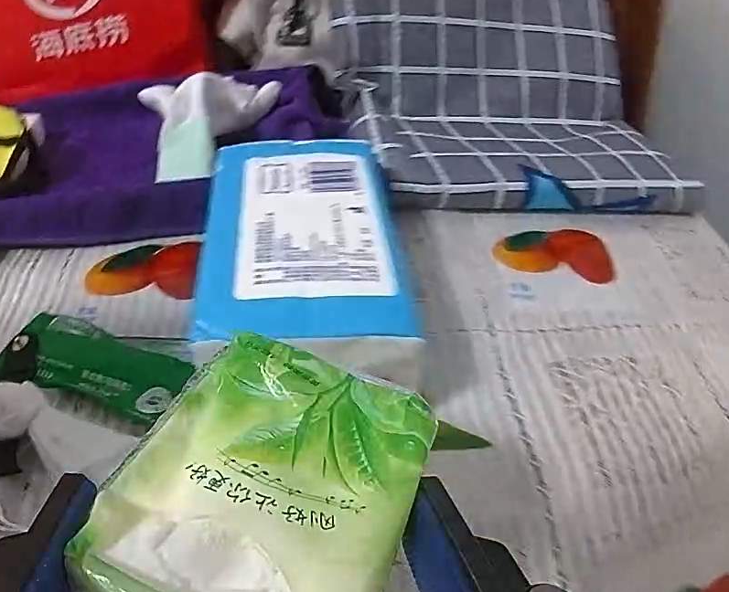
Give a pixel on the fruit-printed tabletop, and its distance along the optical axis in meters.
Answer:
(652,403), 0.256 meters

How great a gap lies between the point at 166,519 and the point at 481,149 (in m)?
0.366

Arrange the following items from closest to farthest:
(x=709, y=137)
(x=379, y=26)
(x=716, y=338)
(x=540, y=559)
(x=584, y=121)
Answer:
(x=540, y=559) < (x=716, y=338) < (x=379, y=26) < (x=584, y=121) < (x=709, y=137)

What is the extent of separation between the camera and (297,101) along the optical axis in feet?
1.355

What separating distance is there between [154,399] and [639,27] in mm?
670

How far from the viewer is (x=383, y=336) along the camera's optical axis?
0.683ft

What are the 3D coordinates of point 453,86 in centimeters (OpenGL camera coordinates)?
(8.0, 17.5, -45.0)

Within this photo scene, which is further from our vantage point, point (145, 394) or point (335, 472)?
point (145, 394)

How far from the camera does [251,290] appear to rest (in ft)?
0.717

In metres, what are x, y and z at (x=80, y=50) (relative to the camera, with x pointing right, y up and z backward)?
(-0.251, 0.237, -0.443)

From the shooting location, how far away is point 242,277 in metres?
0.225

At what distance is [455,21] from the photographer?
42.7 cm

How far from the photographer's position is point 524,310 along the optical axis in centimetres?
30.2

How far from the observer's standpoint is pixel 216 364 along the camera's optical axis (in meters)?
0.119

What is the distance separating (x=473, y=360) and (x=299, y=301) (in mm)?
102

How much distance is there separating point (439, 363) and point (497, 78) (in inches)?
11.77

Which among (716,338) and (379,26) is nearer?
(716,338)

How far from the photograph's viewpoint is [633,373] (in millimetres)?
271
